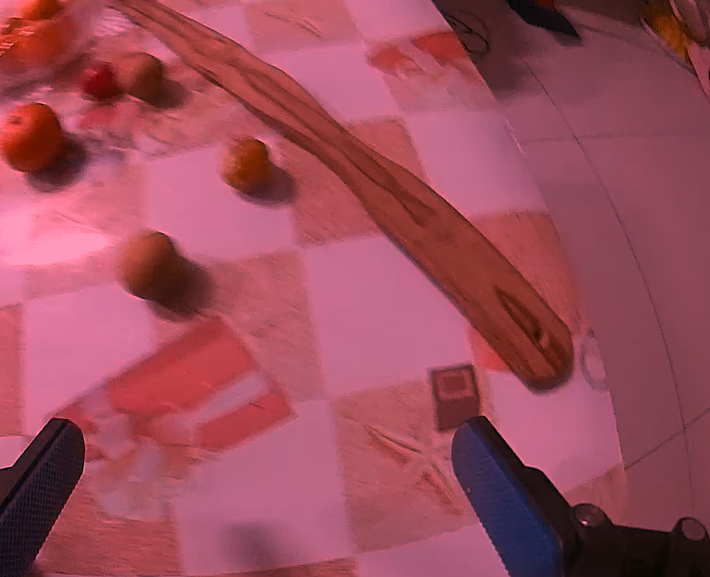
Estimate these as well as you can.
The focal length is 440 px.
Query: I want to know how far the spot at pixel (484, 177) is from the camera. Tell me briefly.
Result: The spot at pixel (484, 177) sits about 20.6 cm away.
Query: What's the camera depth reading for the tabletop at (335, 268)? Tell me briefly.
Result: The tabletop at (335, 268) sits about 18.3 cm away.
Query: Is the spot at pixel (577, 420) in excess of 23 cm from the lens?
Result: no
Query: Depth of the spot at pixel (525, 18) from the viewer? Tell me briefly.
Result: Roughly 117.5 cm from the viewpoint.
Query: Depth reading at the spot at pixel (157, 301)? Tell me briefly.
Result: That's 17.0 cm.
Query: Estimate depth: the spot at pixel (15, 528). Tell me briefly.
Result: That's 5.7 cm.
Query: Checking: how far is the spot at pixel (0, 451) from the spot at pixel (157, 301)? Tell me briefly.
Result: Looks like 10.3 cm.
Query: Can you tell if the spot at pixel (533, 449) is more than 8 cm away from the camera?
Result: yes
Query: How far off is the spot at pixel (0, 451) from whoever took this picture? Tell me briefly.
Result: 13.6 cm or so.
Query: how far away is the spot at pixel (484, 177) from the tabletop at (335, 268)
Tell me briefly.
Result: ~9.0 cm
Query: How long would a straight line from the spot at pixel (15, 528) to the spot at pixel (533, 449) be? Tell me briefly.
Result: About 17.7 cm, straight-line.
